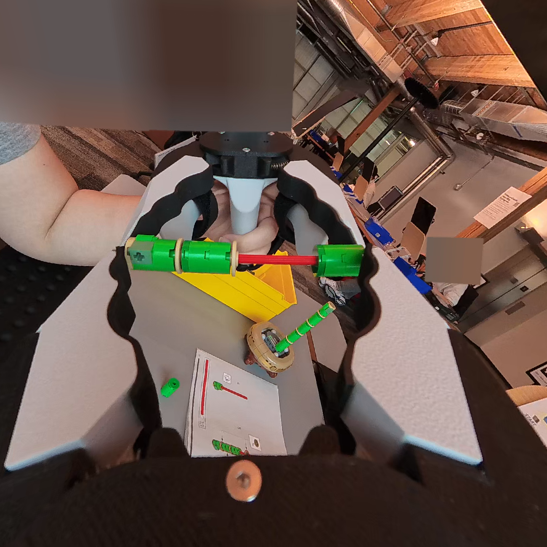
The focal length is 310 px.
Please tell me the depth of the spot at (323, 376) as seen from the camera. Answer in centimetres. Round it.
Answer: 71
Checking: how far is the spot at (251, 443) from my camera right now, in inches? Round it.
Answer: 17
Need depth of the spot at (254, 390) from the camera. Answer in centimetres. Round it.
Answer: 53
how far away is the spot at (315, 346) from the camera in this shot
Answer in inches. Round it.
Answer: 31
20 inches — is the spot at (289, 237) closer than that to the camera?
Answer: yes
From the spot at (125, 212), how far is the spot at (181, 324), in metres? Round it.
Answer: 0.21
